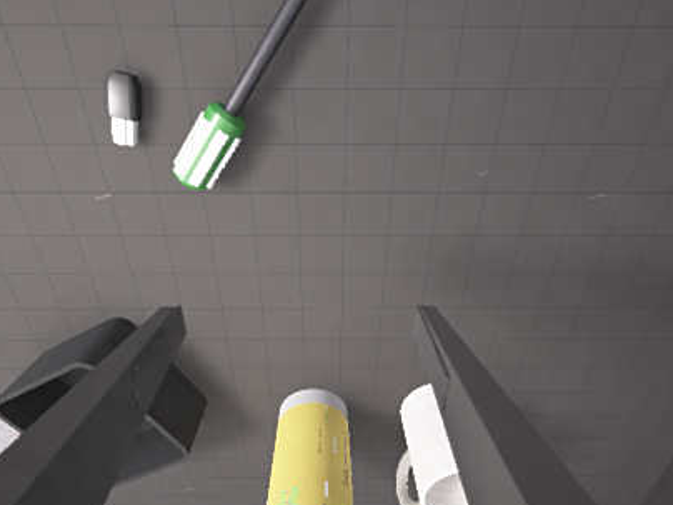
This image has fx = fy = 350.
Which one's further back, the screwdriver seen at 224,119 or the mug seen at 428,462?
The mug
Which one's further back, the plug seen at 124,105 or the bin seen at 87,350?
The bin
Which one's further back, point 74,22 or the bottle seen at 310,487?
The bottle seen at 310,487
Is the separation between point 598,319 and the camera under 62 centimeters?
Yes
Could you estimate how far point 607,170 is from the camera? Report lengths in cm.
About 23.8 centimeters
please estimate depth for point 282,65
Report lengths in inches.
About 8.0 inches
